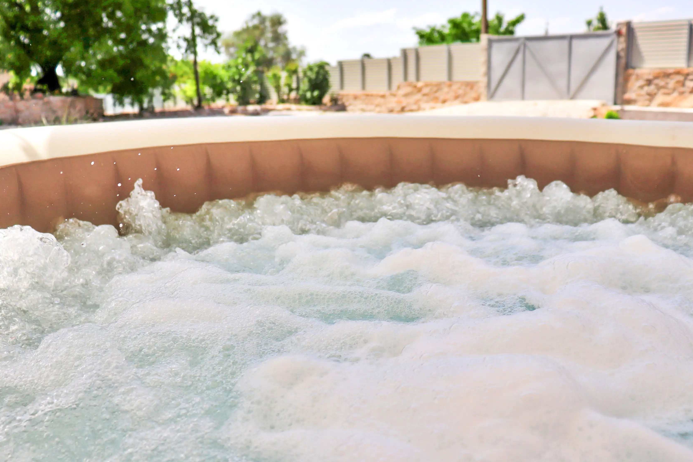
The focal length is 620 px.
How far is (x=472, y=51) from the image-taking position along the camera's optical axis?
560 inches

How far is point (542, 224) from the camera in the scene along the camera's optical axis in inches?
80.5

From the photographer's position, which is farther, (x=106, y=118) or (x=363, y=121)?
(x=106, y=118)

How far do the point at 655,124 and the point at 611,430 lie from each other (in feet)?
5.03

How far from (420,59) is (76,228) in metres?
14.5

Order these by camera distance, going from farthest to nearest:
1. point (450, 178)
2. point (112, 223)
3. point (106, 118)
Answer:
point (106, 118)
point (450, 178)
point (112, 223)

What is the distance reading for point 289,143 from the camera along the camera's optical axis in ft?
7.49

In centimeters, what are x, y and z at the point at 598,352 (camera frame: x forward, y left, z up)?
(116, -47, -23)

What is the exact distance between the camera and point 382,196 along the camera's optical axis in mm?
2238

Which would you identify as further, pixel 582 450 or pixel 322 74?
pixel 322 74

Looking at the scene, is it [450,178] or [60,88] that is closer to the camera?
[450,178]

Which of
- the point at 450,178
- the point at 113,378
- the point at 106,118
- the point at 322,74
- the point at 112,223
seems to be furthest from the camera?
the point at 322,74

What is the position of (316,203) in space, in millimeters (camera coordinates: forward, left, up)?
(2226, 109, 99)

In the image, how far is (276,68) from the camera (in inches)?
737

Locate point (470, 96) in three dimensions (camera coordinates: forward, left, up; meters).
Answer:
(14.18, -2.82, 3.06)

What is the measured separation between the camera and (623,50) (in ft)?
39.1

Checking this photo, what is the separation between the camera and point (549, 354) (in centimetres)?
115

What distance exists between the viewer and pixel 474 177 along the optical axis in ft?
7.46

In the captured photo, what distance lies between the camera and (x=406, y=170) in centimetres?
231

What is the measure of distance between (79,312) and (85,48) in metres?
11.0

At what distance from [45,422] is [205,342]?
0.34 meters

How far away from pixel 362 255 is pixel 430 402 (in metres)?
0.81

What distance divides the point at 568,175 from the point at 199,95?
13.6 m
